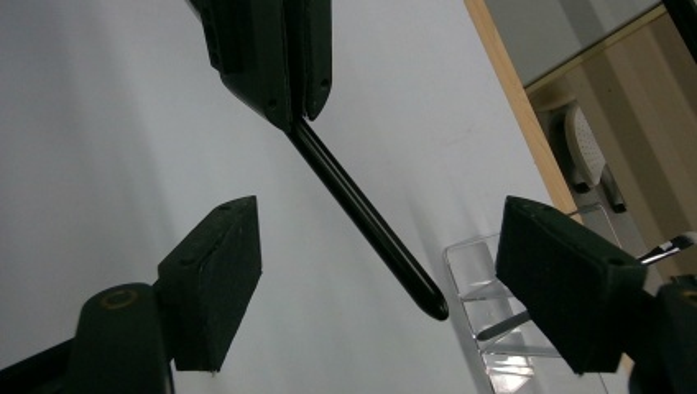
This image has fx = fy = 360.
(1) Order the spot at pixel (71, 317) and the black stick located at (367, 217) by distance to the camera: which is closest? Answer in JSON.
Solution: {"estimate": "black stick located at (367, 217)"}
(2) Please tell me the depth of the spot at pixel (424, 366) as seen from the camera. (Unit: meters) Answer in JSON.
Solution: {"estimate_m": 0.250}
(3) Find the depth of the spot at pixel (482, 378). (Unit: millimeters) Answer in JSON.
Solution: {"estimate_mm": 273}
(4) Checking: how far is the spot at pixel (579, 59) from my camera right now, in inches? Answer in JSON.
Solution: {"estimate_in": 48.8}
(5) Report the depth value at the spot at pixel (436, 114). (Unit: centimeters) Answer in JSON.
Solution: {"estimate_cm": 34.8}
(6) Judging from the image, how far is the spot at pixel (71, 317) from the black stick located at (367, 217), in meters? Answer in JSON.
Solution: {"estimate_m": 0.152}
